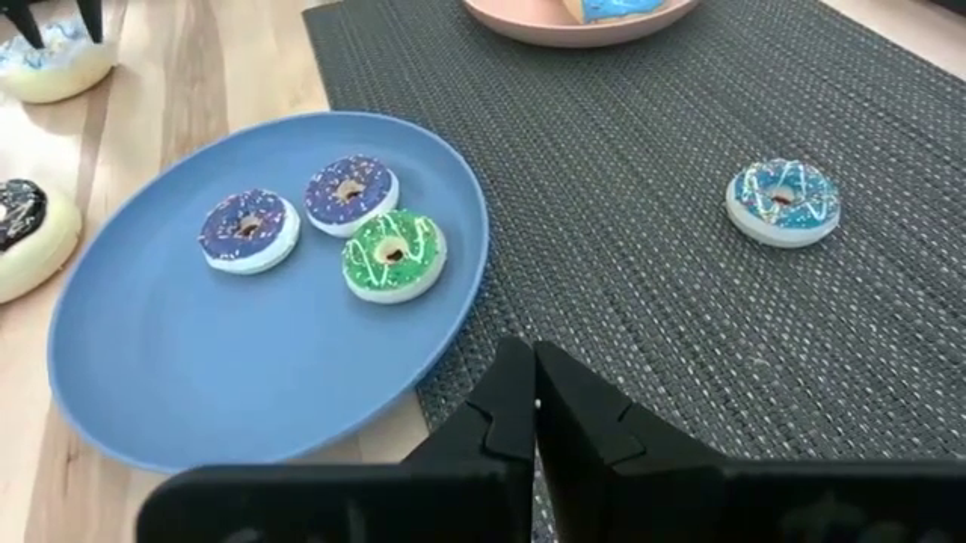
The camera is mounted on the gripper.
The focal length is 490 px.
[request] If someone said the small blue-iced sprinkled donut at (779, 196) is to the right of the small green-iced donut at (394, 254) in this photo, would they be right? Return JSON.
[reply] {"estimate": "yes"}
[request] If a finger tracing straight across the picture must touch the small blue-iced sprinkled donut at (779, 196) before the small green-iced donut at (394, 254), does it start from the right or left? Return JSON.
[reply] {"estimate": "right"}
